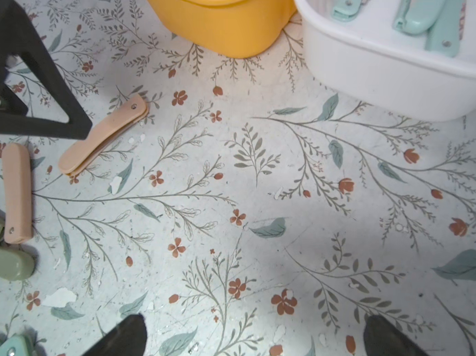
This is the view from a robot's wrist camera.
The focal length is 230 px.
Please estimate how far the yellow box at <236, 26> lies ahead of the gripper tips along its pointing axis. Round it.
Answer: 0.17 metres from the fingertips.
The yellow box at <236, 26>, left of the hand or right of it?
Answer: Left, as far as I can tell.
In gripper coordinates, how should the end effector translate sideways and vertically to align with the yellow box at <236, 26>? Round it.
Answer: Shift 0.02 metres to the left and 0.12 metres up.
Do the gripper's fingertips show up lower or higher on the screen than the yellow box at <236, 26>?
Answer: In the frame, the gripper's fingertips appear lower than the yellow box at <236, 26>.
